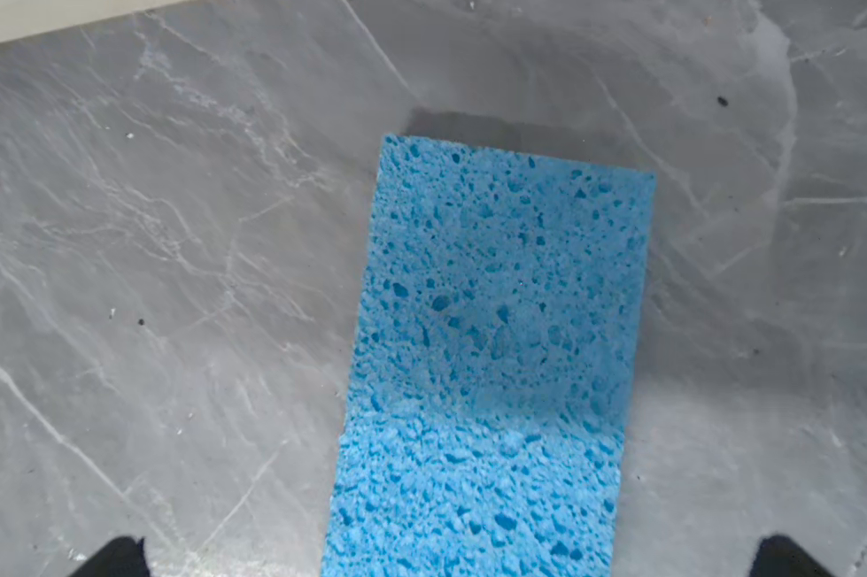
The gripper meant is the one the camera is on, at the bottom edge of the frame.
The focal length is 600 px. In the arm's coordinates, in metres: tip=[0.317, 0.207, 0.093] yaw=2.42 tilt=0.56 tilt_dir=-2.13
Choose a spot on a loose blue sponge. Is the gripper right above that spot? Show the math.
Loose blue sponge: pixel (491, 396)
Going straight down, the gripper lands at: (476, 455)
Offset right in the picture ≈ 0.004 m
Offset up in the picture ≈ 0.014 m
Picture right, in the arm's axes = (cos(yaw), sin(yaw)) = (cos(2.42), sin(2.42)) = (-0.751, 0.661)
Picture up, in the arm's axes = (-sin(yaw), cos(yaw)) = (-0.661, -0.751)
Move = offset right × picture right + offset up × picture up = 0.004 × (-0.751, 0.661) + 0.014 × (-0.661, -0.751) = (-0.012, -0.008) m
New position = tip + move = (0.317, 0.207) + (-0.012, -0.008) = (0.305, 0.199) m
Distance to move = √((-0.012)² + (-0.008)²) = 0.014 m
Lined up (within 0.02 m)? 0.014 < 0.02, so yes
